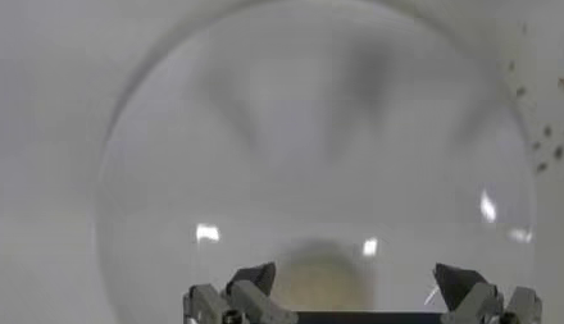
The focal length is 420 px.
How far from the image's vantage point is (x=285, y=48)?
0.989 feet

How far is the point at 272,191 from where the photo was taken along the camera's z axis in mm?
322

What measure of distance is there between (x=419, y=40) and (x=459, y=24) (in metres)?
0.052

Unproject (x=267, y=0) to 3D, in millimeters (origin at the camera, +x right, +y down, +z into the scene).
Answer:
(-10, -120, 318)

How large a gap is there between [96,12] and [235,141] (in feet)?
0.438

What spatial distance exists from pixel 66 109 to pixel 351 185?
21.5cm

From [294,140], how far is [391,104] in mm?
78

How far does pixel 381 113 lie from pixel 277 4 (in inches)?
4.21

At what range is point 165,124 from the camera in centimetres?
30.6

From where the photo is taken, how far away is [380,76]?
30.6 centimetres

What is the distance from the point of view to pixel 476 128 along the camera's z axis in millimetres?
301

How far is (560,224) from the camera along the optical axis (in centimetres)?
32.5

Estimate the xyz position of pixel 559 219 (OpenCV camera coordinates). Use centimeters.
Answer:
(23.4, 4.8, 32.5)

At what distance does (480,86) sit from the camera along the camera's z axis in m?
0.293

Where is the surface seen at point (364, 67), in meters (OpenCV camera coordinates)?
(0.061, -0.070, 0.305)

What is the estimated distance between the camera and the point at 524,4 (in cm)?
31.5

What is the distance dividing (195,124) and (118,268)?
115mm

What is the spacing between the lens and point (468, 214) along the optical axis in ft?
1.035
